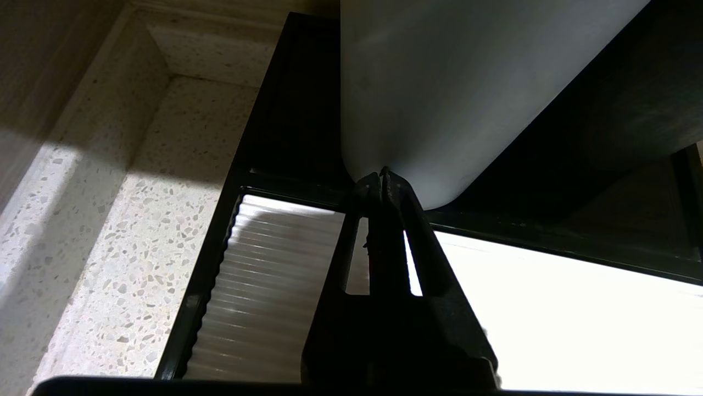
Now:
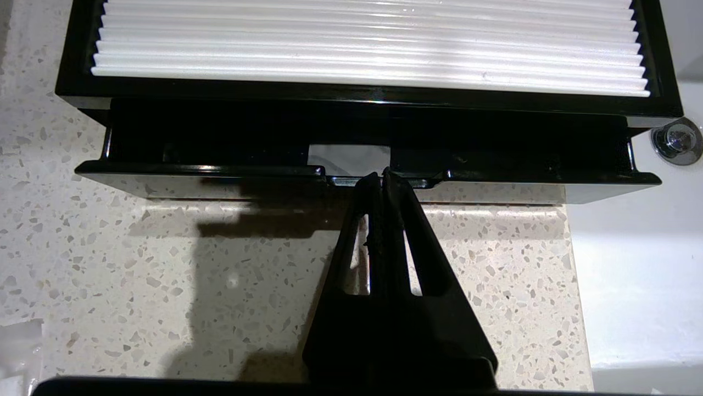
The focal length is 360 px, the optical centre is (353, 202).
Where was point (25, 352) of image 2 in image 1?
out of view
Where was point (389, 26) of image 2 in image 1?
out of view
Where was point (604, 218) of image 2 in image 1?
out of view
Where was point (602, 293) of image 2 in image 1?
out of view
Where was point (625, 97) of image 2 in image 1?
out of view
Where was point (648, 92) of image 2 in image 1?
out of view
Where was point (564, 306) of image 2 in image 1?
out of view
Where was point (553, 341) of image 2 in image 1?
out of view
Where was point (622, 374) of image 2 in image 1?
out of view
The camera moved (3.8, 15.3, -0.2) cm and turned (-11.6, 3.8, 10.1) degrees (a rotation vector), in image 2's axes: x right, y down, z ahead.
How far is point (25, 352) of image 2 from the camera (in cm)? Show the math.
Match in image 1: out of view, so can't triangulate
Depth ≈ 15.2 cm
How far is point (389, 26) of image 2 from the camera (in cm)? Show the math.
Match in image 1: out of view, so can't triangulate
Depth ≈ 12.4 cm
